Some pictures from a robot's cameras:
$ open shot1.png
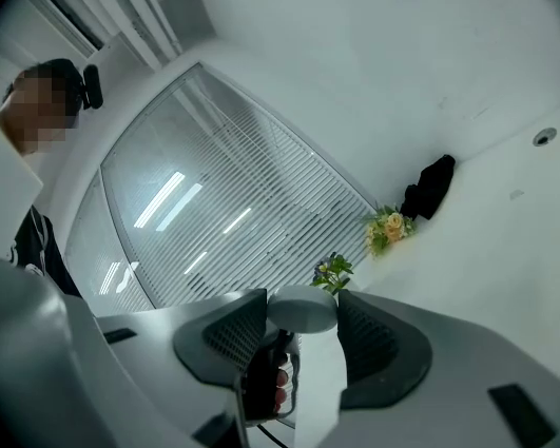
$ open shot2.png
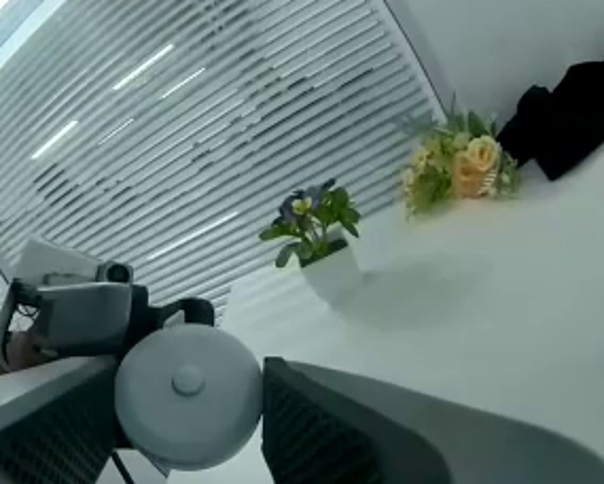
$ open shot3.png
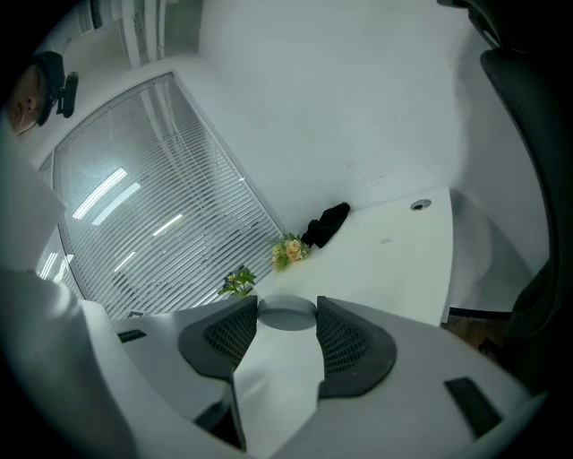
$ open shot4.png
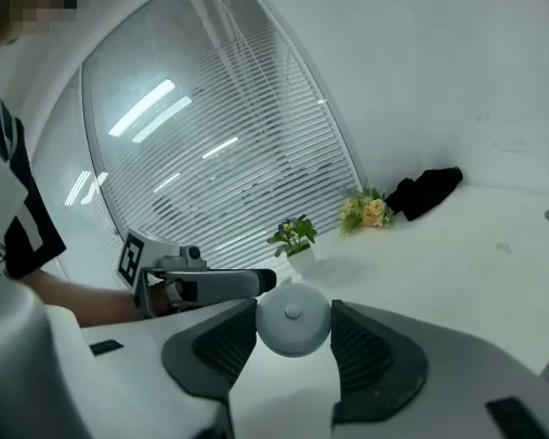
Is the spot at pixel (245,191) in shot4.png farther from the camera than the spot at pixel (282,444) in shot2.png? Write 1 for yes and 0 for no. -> 1
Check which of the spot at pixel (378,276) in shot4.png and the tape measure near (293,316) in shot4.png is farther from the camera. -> spot at pixel (378,276) in shot4.png
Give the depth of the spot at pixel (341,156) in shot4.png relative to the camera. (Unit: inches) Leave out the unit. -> 22.6
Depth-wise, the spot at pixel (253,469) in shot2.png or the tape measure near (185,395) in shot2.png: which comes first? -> tape measure near (185,395) in shot2.png
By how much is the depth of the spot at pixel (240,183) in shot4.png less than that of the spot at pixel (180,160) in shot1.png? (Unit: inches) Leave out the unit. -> 5.6
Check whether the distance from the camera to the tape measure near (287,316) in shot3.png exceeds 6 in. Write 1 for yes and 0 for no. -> 0
